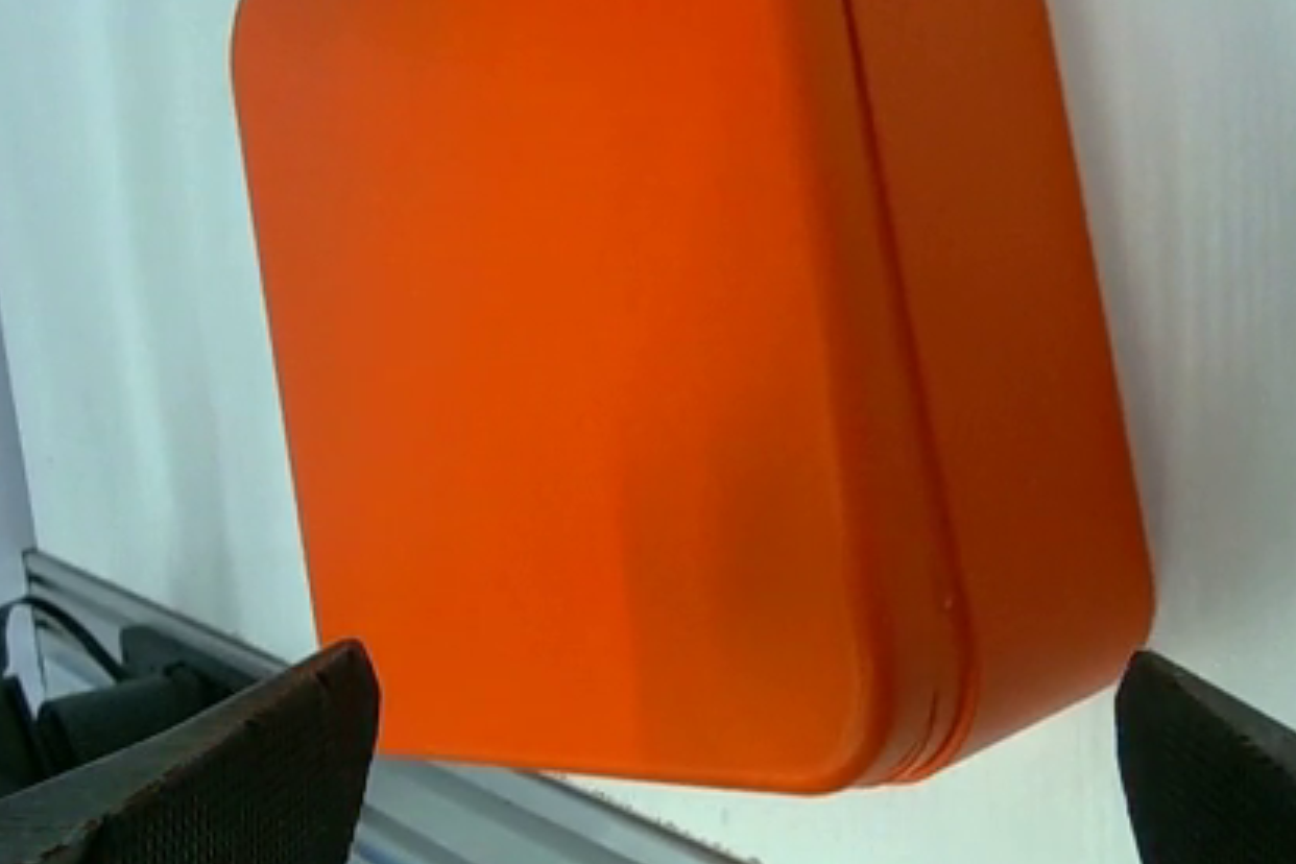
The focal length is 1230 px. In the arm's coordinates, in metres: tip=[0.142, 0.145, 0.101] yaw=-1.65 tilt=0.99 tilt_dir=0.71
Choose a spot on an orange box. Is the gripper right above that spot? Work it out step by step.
Orange box: pixel (709, 446)
Spot straight below the gripper: (894, 614)
Offset right in the picture ≈ -0.032 m
Offset up in the picture ≈ 0.020 m
Picture right, in the arm's axes = (cos(yaw), sin(yaw)) = (cos(-1.65), sin(-1.65)) = (-0.079, -0.997)
Picture up, in the arm's axes = (-sin(yaw), cos(yaw)) = (0.997, -0.079)
Move = offset right · picture right + offset up · picture up = -0.032 · (-0.079, -0.997) + 0.020 · (0.997, -0.079) = (0.022, 0.030) m
New position = tip + move = (0.142, 0.145) + (0.022, 0.030) = (0.164, 0.175) m
Distance to move = √(0.022² + 0.030²) = 0.037 m
Lined up (within 0.02 m)? 0.037 ≥ 0.02, so no
